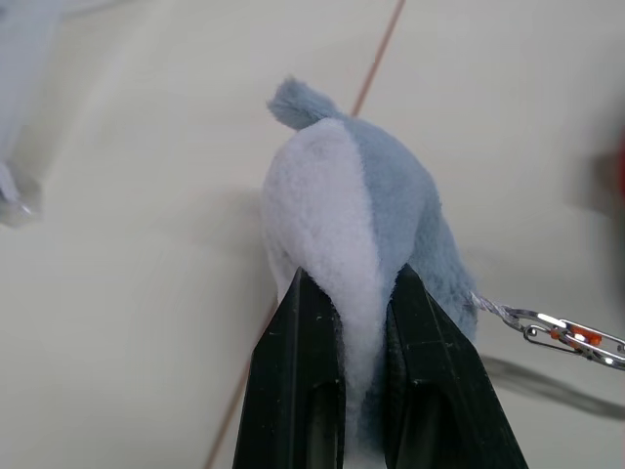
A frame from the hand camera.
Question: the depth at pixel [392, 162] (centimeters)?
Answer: 8.4 cm

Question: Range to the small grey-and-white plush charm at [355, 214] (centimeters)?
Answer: 7.2 cm

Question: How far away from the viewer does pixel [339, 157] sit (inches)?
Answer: 3.2 in

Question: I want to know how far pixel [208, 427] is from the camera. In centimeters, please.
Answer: 13.4 cm

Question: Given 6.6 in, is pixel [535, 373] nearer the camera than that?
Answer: yes

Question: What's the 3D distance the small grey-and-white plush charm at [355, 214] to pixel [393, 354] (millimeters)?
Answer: 26 mm

